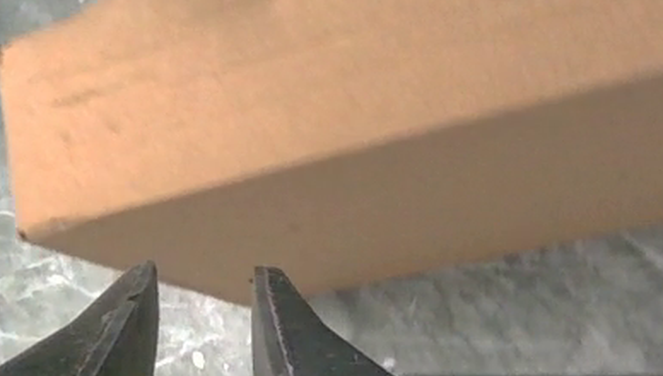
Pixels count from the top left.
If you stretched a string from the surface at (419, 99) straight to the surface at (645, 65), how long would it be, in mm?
About 46 mm.
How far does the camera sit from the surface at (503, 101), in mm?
The camera is 168 mm from the surface at (503, 101).
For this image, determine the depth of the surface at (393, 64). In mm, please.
It's about 174 mm away.
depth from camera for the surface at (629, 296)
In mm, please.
323 mm from the camera.
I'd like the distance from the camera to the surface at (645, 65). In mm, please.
Approximately 163 mm.
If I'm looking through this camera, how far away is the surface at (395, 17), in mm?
About 176 mm.
